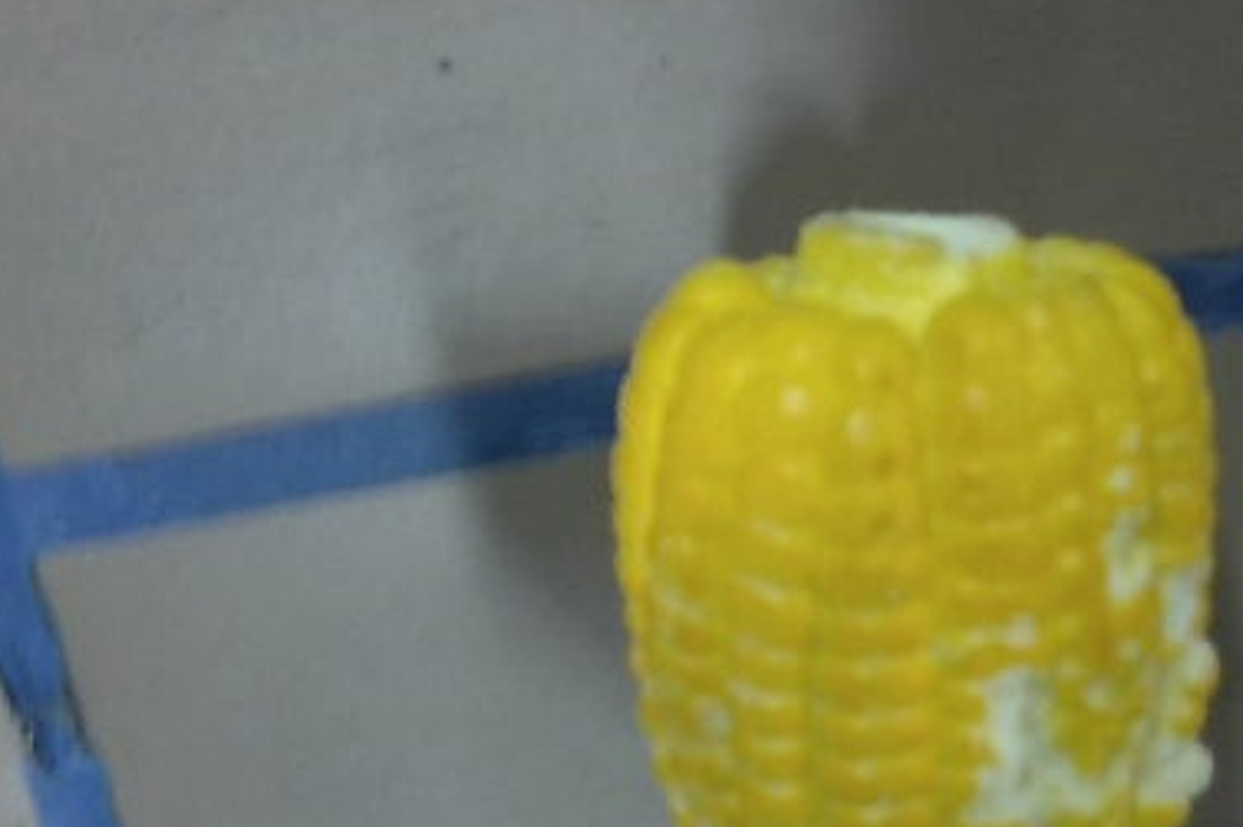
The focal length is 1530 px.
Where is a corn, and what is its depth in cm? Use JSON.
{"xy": [914, 459], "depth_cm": 11.7}
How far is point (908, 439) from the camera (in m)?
0.117
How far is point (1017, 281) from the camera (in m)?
0.123
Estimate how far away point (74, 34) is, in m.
0.161
